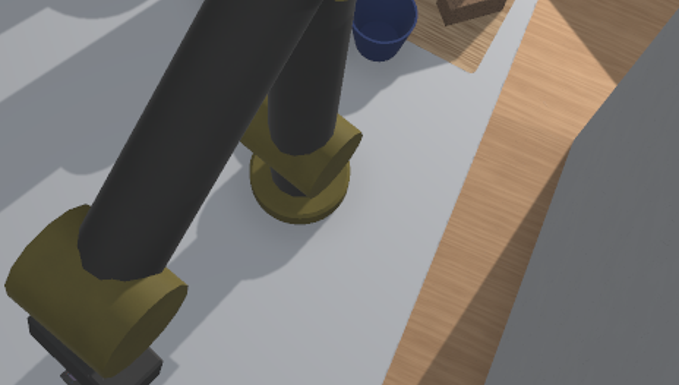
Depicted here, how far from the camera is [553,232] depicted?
174.0 centimetres

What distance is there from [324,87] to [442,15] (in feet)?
1.45

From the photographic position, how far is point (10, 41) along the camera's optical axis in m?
1.19

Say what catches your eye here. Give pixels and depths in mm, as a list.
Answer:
- cup [382,19]: 1214 mm

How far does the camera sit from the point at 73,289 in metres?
0.69

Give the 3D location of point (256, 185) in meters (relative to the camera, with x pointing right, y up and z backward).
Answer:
(-0.096, 0.009, -1.110)

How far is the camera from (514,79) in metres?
2.02

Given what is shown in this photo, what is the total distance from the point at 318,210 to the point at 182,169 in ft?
1.48

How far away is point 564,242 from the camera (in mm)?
1587

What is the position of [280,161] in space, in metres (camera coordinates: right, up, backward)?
(-0.061, 0.032, -0.989)

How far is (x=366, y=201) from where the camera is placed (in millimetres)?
1147

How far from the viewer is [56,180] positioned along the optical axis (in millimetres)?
1137

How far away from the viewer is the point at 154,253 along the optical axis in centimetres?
69.6
